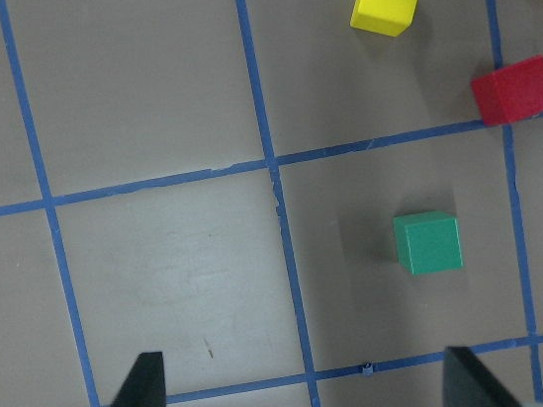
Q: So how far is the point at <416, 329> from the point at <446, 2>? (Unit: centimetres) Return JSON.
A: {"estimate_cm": 34}
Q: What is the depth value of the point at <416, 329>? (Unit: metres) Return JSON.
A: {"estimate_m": 0.50}
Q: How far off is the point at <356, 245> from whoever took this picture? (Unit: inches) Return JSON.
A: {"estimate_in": 19}
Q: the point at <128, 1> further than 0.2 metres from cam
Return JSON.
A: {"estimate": true}
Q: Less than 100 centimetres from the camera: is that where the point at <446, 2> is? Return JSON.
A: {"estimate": true}
